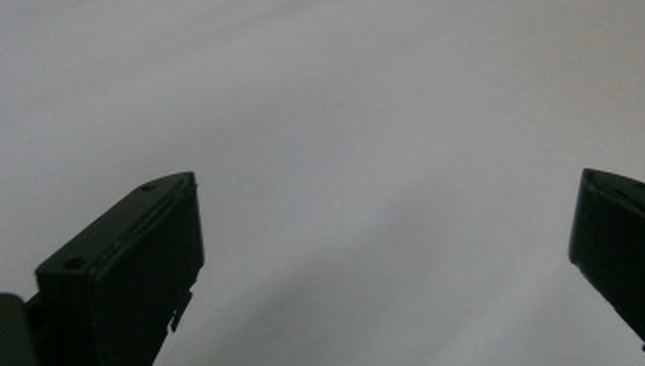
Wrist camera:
Prompt: camera to point 530,167 distance pls
Answer in mm. A rough figure will do.
Response: Roughly 173 mm.

Prompt: how far point 419,4 from point 294,243
Answer in mm. A rough figure will do.
Response: Roughly 160 mm.

Prompt: Compute the depth of point 542,179 in camera coordinates. Answer in mm. A rough figure will do.
Response: Roughly 170 mm.

Prompt: I'm trying to tell which is farther from the camera, point 386,92 or point 419,4.
Response: Point 419,4.

Prompt: Estimate the true distance between point 386,92 and point 163,110. Answer in mm. A rough figure will do.
Response: Roughly 97 mm.

